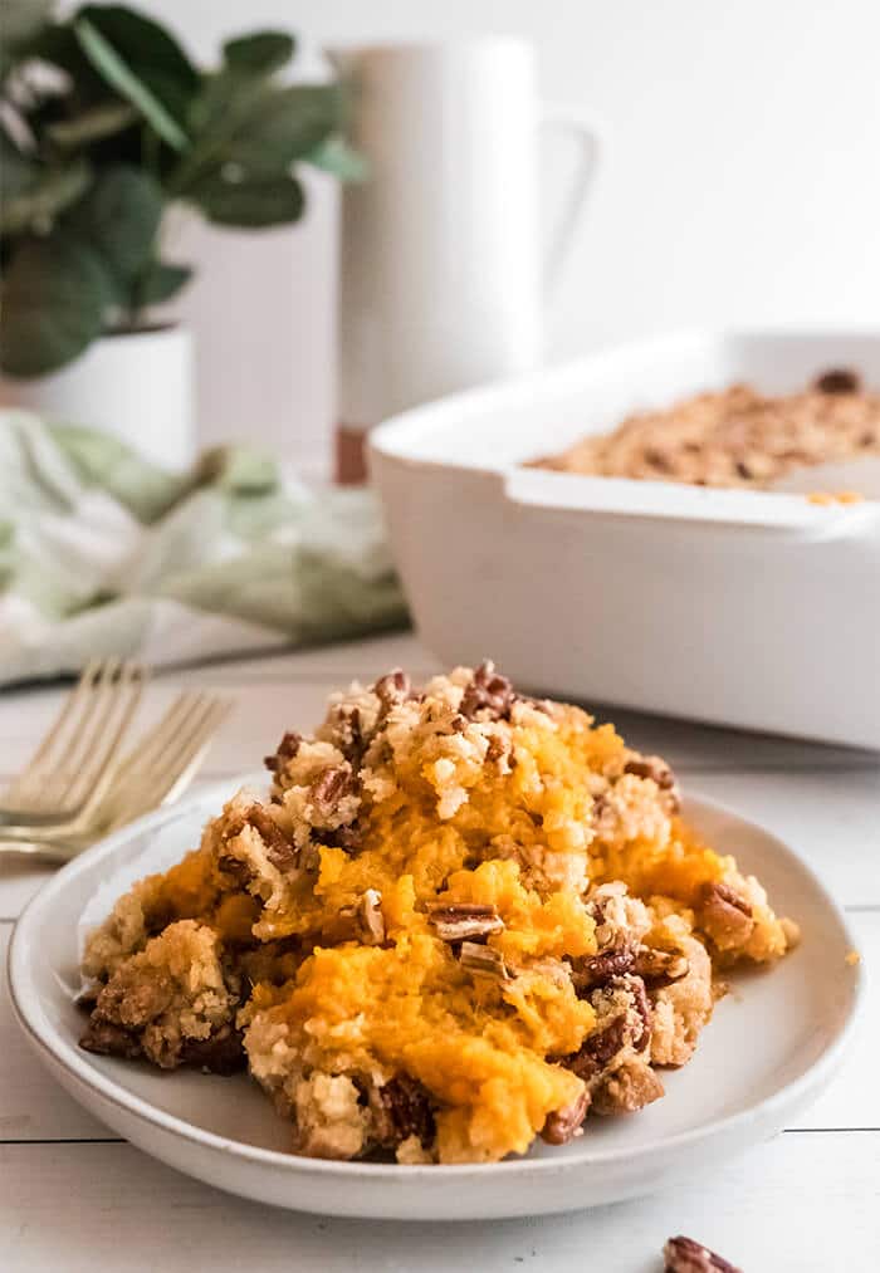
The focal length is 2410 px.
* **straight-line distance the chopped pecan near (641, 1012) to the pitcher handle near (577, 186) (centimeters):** 61.5
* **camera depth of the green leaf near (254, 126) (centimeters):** 107.8
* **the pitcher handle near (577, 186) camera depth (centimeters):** 114.8
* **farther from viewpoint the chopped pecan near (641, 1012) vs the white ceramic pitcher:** white ceramic pitcher
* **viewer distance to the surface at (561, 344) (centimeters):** 131.9
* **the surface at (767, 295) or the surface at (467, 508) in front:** surface at (467, 508)
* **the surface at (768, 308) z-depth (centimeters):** 130.1
